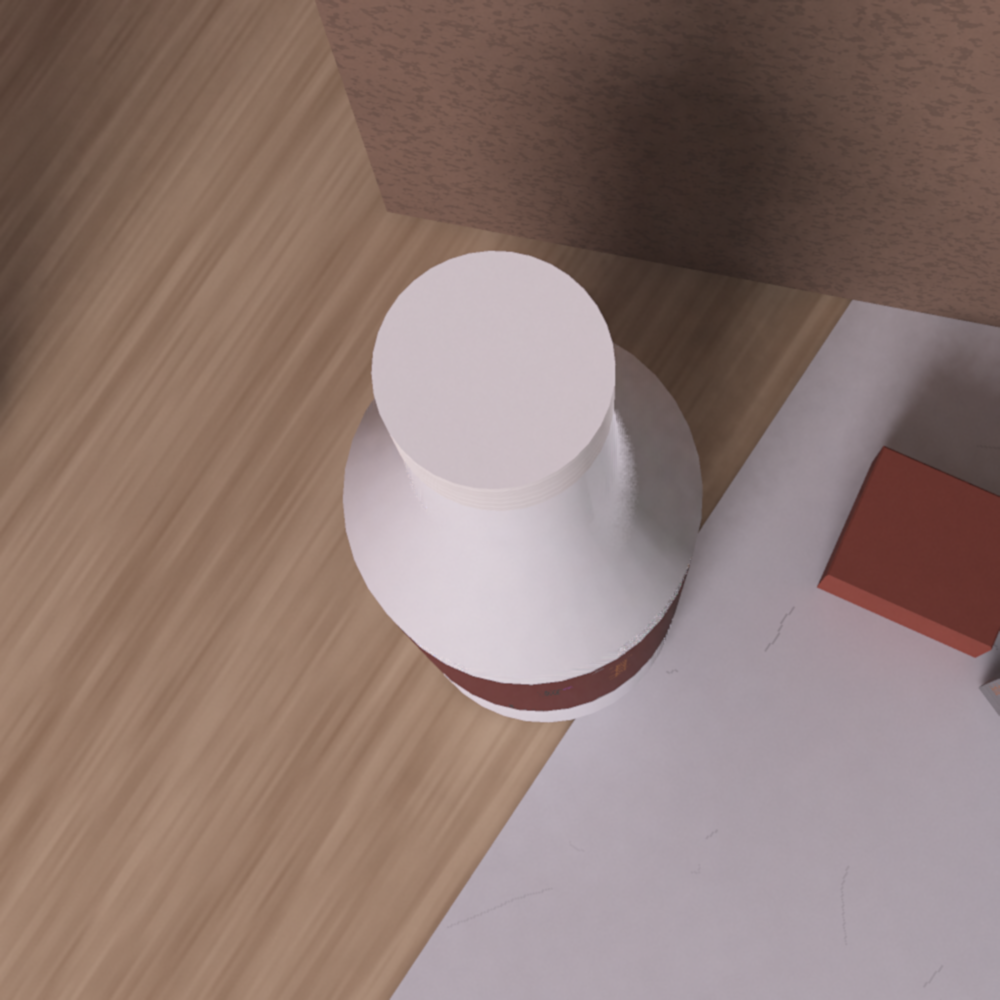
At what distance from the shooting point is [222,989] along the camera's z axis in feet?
1.562

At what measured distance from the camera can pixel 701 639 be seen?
18.99 inches

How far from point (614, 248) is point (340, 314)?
6.7 cm

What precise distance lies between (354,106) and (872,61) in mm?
122

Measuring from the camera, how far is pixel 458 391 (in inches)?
10.16

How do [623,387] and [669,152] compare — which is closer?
[623,387]

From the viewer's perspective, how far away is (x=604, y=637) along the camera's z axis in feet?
1.116

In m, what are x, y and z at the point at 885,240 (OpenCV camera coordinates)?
(0.082, -0.055, 0.444)

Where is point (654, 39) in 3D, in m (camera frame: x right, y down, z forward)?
(0.027, -0.079, 0.362)

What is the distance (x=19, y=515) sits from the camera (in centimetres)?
49.6

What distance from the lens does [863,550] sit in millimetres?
462

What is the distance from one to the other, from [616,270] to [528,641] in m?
0.183

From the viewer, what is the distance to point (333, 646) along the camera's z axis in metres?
0.487

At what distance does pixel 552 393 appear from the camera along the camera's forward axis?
25.7 cm

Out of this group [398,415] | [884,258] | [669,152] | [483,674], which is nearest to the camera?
[398,415]

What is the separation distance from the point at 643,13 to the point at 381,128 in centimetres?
10.2

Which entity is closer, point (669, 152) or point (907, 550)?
point (669, 152)
